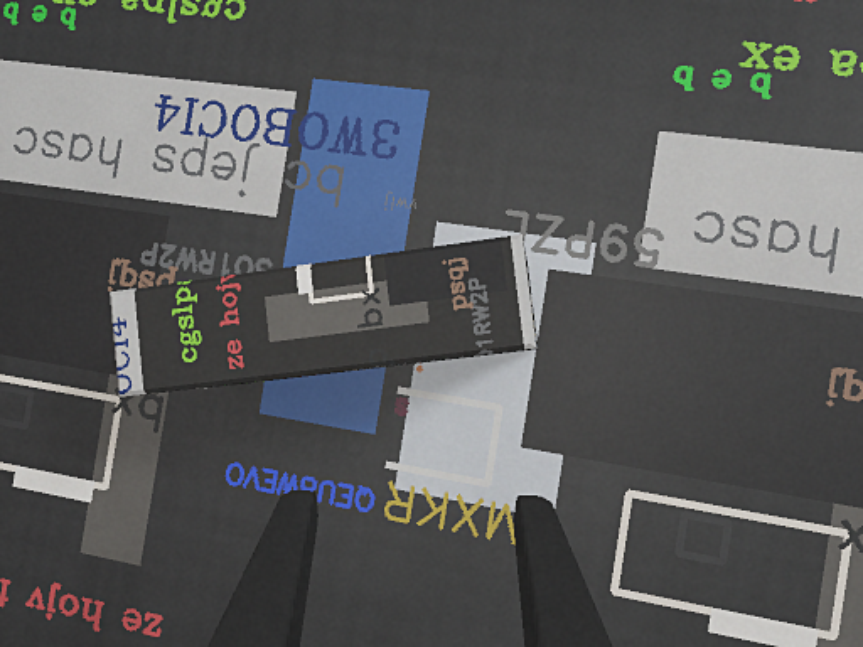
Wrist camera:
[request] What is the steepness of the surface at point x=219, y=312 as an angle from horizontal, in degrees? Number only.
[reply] 0
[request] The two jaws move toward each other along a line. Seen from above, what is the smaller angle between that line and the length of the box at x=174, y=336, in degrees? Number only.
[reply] 8
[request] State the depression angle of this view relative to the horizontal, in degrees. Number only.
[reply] 81
